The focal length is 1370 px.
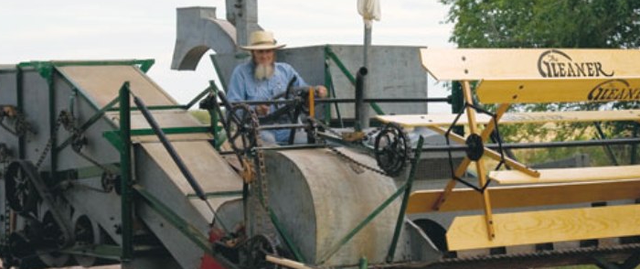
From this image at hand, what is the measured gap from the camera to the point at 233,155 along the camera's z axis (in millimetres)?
11003

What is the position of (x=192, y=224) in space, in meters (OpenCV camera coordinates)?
(-0.92, 0.65, 9.87)

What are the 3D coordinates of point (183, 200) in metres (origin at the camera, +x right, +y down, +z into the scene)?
(-0.99, 0.48, 9.94)

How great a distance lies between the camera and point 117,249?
1068 cm

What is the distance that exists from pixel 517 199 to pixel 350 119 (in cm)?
292

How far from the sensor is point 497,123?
905 cm

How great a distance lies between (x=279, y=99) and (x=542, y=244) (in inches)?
112

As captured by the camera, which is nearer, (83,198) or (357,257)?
(357,257)

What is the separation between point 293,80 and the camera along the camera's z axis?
1183 cm

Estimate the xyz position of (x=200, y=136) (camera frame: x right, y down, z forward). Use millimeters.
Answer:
(-941, 18, 10839)

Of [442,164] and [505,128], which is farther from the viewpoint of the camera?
[505,128]

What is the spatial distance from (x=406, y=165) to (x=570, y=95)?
1405mm

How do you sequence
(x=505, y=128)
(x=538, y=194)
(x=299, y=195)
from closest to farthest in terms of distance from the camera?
1. (x=299, y=195)
2. (x=538, y=194)
3. (x=505, y=128)

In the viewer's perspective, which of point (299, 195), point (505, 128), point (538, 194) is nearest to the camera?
point (299, 195)

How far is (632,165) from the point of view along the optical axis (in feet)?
32.2

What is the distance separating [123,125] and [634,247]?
3.87m

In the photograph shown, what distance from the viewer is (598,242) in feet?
32.3

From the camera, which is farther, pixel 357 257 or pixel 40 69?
pixel 40 69

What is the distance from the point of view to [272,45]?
11591mm

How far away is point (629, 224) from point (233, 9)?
5.51 meters

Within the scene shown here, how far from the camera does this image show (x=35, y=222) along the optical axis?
1152cm

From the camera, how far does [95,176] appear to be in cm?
1094

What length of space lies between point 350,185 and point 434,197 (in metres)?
1.08
